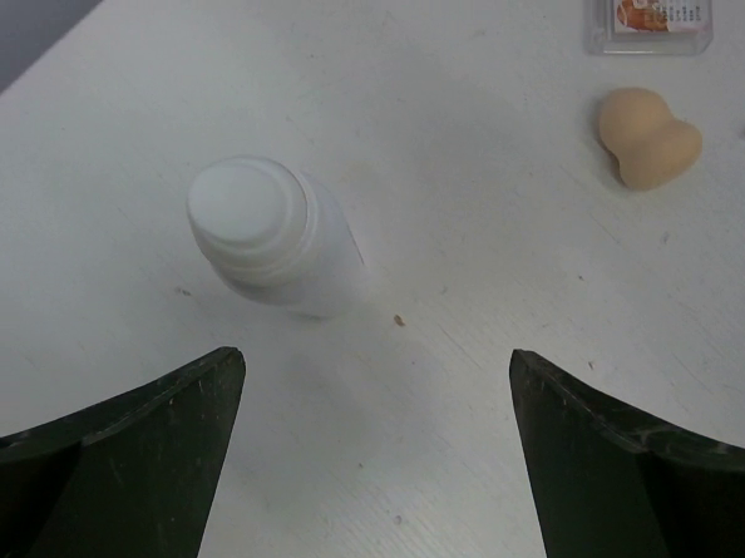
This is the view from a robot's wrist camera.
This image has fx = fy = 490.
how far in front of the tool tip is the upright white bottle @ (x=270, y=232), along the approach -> 7 mm
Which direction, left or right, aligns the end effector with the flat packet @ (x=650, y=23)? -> Right
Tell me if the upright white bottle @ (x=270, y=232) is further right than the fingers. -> No
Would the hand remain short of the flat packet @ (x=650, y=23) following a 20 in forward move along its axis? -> No
